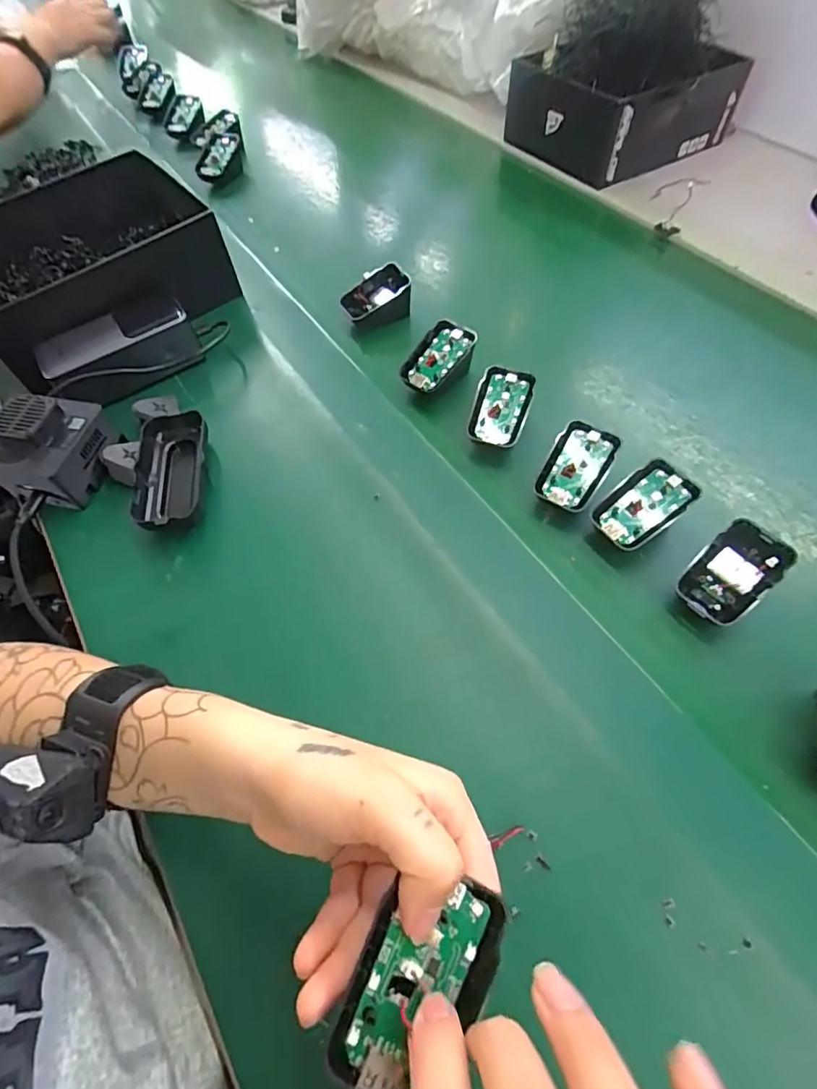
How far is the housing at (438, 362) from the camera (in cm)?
47.9
